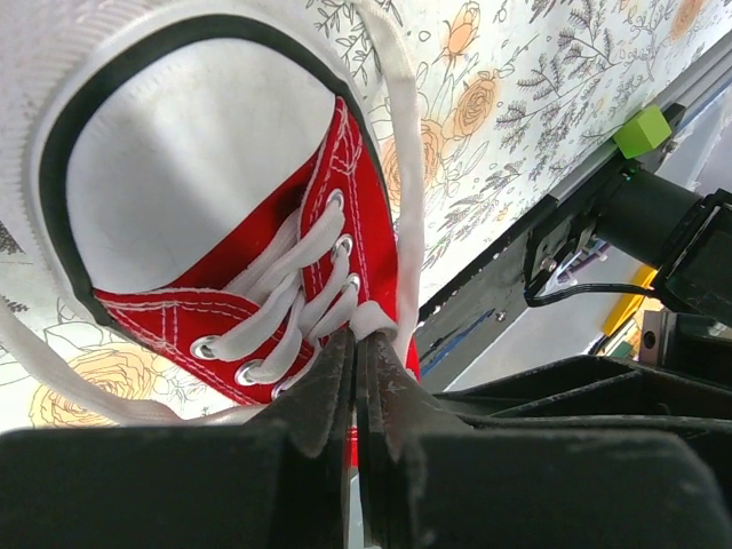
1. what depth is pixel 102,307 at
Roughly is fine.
The image puts pixel 102,307 at a depth of 0.10 m.
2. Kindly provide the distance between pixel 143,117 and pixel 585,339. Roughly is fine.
Straight-line distance, pixel 143,117 to pixel 585,339: 0.78 m.
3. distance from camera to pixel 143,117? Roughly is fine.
As far as I can tell, pixel 143,117 is 0.08 m from the camera.
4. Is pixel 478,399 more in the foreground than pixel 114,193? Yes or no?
No
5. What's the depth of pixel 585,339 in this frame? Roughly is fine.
The camera's distance to pixel 585,339 comes out to 0.75 m.
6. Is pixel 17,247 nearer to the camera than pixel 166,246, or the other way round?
Weighing pixel 166,246 against pixel 17,247 for camera distance, the nearer is pixel 166,246.
